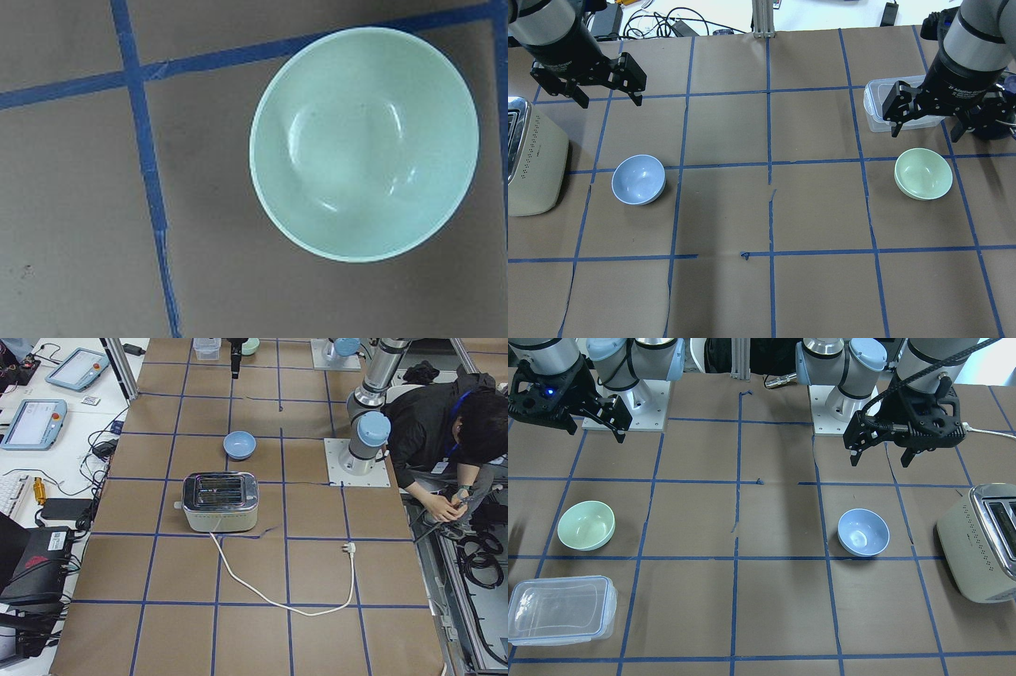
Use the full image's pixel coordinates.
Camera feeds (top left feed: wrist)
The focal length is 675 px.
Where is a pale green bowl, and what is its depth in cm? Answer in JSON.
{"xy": [364, 144], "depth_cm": 44.6}
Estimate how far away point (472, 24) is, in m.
0.435
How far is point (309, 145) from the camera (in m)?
0.446
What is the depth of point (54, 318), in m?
0.470
